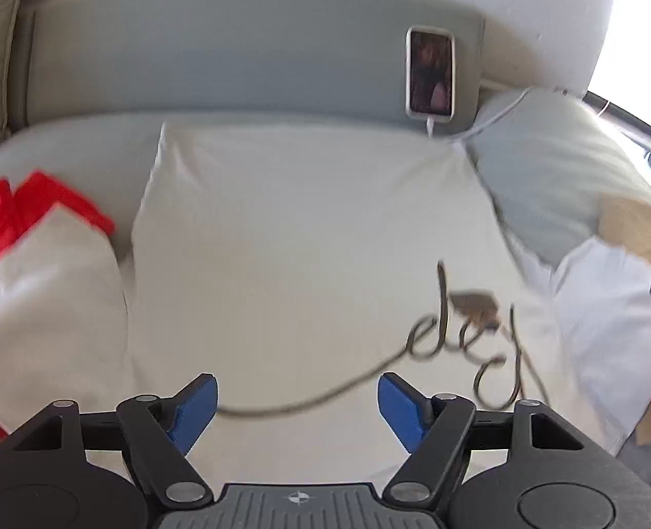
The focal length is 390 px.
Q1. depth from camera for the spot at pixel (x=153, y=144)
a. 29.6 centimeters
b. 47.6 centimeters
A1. b. 47.6 centimeters

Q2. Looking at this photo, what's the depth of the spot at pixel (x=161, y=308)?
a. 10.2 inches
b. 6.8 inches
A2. a. 10.2 inches

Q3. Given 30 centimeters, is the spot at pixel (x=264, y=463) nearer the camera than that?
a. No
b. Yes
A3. b. Yes

